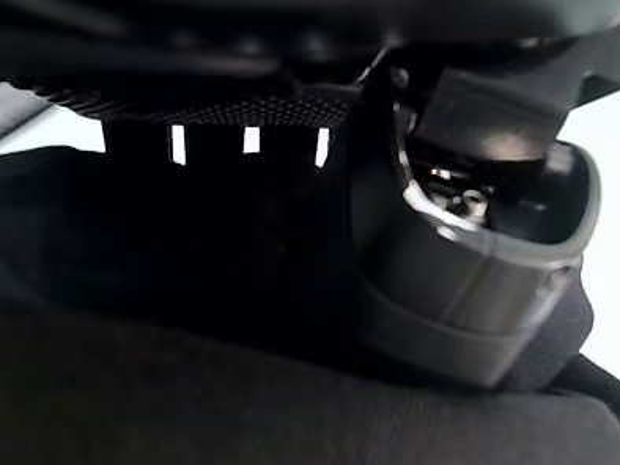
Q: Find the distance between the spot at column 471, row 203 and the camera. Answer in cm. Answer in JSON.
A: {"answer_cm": 7.0}
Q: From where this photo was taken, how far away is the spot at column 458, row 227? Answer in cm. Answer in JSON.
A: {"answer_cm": 6.3}
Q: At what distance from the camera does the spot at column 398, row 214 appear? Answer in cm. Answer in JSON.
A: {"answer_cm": 6.4}
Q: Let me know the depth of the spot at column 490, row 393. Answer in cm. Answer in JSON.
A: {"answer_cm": 7.7}
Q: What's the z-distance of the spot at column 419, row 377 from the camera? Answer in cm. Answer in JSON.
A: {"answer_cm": 7.4}
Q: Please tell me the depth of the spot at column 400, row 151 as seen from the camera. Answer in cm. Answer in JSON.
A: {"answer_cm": 6.6}
